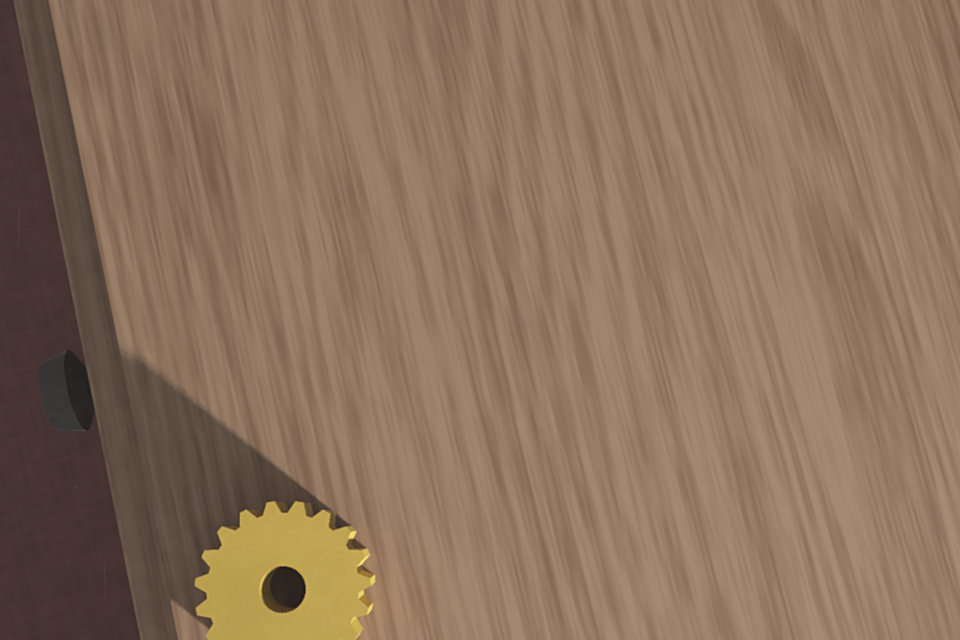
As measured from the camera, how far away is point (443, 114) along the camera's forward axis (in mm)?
386

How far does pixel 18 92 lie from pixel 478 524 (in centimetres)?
41.9

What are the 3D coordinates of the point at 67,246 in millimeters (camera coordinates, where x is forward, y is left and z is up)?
(386, 119, 21)

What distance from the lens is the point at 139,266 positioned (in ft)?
1.24

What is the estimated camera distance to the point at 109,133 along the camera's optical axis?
383 mm

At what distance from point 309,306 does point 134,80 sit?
0.08m

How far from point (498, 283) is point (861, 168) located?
111mm

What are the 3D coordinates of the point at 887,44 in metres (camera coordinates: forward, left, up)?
(0.393, -0.120, 0.081)

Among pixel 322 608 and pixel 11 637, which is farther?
pixel 11 637

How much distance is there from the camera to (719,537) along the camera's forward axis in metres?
0.37

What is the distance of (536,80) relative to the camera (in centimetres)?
38.8

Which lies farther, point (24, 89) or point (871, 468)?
point (24, 89)

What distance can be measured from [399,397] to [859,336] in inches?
5.20

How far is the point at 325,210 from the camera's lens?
0.38 metres

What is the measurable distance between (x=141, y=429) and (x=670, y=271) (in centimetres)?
15.6

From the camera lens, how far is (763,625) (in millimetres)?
367

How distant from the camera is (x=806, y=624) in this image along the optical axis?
1.206ft

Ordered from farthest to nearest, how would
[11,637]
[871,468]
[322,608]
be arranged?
1. [11,637]
2. [871,468]
3. [322,608]

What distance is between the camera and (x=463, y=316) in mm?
378

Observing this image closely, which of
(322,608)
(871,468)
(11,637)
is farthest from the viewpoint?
(11,637)

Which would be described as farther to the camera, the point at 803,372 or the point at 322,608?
the point at 803,372

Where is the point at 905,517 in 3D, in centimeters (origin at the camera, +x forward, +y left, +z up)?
(37.2, -11.9, -5.5)

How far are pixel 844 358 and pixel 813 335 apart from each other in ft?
0.04
